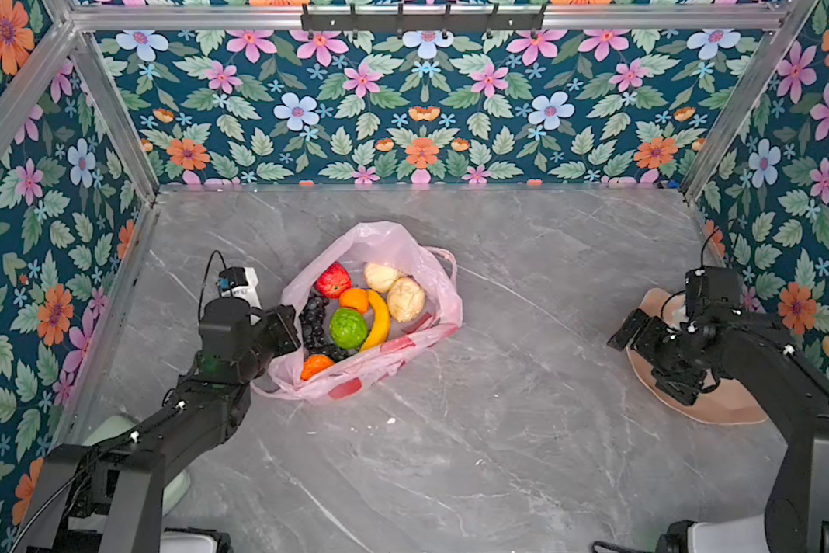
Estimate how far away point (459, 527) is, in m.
0.813
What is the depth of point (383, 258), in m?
1.012
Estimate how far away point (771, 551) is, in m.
0.482
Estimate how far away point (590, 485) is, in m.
0.844
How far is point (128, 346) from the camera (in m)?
1.001
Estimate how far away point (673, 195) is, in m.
1.237
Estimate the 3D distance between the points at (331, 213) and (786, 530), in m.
0.902
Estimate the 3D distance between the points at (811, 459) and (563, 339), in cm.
56.9
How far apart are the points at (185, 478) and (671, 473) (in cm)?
72.4
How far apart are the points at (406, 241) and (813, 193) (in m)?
0.669
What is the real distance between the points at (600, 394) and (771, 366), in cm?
40.8
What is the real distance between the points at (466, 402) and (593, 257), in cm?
40.6
